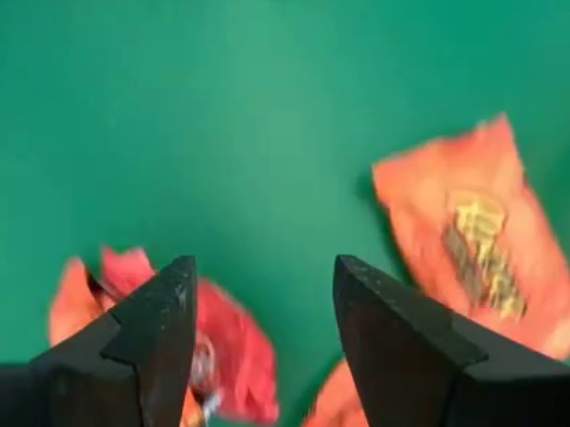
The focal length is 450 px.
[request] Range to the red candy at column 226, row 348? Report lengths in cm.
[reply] 15.4 cm
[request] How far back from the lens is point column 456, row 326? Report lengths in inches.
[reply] 2.9 in
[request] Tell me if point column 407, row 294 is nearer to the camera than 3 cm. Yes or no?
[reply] no
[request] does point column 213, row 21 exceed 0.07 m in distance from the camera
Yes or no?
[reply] yes
